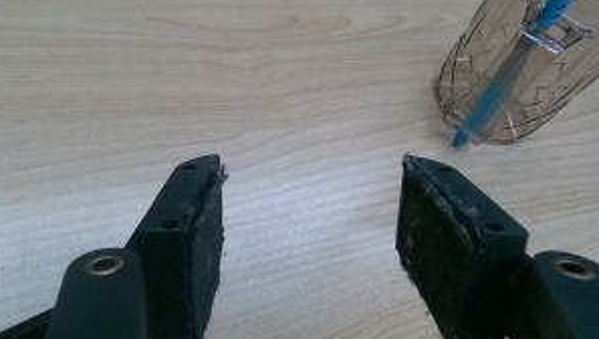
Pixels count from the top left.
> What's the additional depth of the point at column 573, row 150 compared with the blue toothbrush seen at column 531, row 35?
99 millimetres
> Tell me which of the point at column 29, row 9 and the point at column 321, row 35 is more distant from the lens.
the point at column 321, row 35
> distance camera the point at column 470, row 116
244 millimetres
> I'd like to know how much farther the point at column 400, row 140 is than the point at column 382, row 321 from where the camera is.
68 millimetres
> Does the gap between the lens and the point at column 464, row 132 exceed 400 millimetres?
no
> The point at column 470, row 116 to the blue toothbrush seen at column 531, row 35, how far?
54 millimetres
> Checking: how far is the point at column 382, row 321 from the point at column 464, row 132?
121 millimetres
